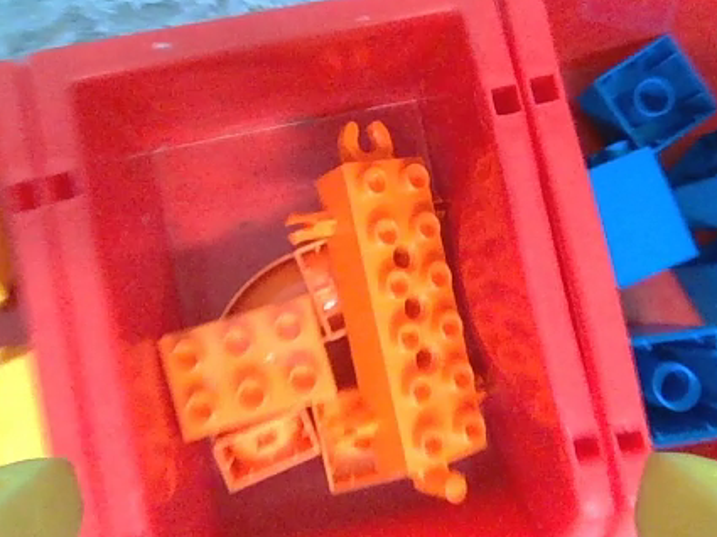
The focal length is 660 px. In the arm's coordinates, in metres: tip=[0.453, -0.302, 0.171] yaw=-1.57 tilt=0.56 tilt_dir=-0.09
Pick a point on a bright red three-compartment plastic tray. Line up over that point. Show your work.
Bright red three-compartment plastic tray: pixel (540, 262)
Spot straight below the gripper: (334, 402)
Offset right in the image ≈ 0.050 m
Offset up in the image ≈ 0.039 m
Image right, in the arm's axes = (cos(yaw), sin(yaw)) = (cos(-1.57), sin(-1.57)) = (0.001, -1.000)
Image up, in the arm's axes = (-sin(yaw), cos(yaw)) = (1.000, 0.001)
Move = offset right · image right + offset up · image up = 0.050 · (0.001, -1.000) + 0.039 · (1.000, 0.001) = (0.039, -0.050) m
Goal = tip + move = (0.453, -0.302) + (0.039, -0.050) = (0.492, -0.352) m
Distance to move = √(0.039² + (-0.050)²) = 0.063 m
Lined up before moving (within 0.02 m)? 0.063 ≥ 0.02, so no
